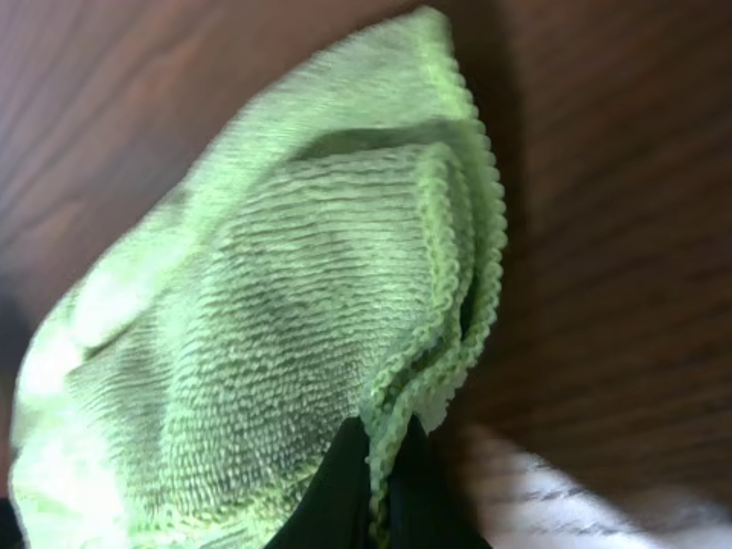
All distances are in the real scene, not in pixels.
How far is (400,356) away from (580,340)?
32 mm

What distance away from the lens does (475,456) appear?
104mm

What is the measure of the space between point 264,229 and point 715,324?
0.080m

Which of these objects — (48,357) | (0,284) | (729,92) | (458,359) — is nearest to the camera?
(729,92)

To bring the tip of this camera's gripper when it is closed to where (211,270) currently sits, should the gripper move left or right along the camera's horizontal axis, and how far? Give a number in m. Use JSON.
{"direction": "left", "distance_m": 0.035}

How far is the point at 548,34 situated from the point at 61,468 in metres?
0.190

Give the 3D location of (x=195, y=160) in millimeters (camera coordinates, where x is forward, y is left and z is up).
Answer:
(146, 50, 34)

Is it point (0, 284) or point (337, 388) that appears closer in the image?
point (337, 388)

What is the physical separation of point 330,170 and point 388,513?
0.061m

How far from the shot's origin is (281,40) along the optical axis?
11.9 cm

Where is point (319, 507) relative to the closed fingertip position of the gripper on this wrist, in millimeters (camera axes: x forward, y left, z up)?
(-30, 8, 4)

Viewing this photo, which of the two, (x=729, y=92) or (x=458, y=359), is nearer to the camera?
(x=729, y=92)

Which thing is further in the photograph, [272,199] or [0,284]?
[0,284]

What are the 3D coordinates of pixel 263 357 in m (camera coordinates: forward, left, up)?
(0.102, 0.021, -0.017)

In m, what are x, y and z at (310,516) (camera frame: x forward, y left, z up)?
(0.063, 0.007, -0.031)

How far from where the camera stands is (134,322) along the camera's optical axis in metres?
0.147

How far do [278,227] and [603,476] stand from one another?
7.7 centimetres

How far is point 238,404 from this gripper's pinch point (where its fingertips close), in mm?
30

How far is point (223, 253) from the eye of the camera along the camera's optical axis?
0.105 metres

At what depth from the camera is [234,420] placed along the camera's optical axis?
0.341 ft

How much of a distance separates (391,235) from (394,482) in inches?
1.65

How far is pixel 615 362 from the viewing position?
8.4 cm

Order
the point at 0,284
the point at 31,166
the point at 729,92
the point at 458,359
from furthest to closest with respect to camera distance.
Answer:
1. the point at 0,284
2. the point at 31,166
3. the point at 458,359
4. the point at 729,92

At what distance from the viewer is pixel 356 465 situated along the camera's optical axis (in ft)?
0.251

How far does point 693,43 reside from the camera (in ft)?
0.233

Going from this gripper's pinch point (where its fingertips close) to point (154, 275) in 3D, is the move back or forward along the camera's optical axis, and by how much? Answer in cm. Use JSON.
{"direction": "forward", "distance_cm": 4.4}

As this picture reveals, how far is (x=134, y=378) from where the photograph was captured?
0.140 metres
